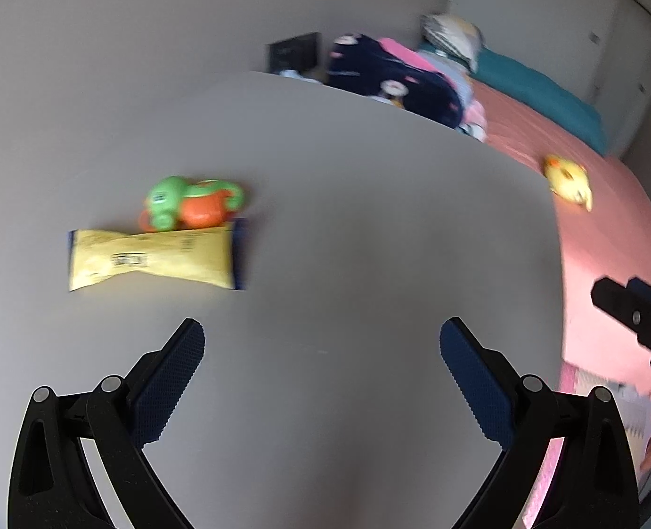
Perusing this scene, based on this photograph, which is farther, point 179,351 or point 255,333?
point 255,333

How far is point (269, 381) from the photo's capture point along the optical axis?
147 mm

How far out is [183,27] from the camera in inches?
9.28

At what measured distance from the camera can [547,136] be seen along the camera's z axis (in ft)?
3.364

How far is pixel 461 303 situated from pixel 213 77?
1.374ft

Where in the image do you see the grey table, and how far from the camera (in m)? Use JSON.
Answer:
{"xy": [346, 230], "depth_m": 0.211}

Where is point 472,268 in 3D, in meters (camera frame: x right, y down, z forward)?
(0.112, 0.004, 0.202)

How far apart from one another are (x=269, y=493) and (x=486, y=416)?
113 millimetres

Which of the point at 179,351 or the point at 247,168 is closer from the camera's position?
the point at 179,351

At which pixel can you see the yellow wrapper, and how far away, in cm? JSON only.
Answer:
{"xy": [153, 261], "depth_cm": 15.3}

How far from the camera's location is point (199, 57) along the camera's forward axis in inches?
11.42

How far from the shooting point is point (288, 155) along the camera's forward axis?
25.6 cm

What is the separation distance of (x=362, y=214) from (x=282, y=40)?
42.1 cm

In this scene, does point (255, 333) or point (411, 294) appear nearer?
point (255, 333)

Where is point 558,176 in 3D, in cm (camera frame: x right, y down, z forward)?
(79.4, -28.4, 71.4)

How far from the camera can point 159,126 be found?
281 millimetres

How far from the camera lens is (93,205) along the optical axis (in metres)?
0.204

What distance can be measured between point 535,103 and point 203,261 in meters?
1.963

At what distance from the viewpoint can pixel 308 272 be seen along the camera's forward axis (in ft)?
0.617
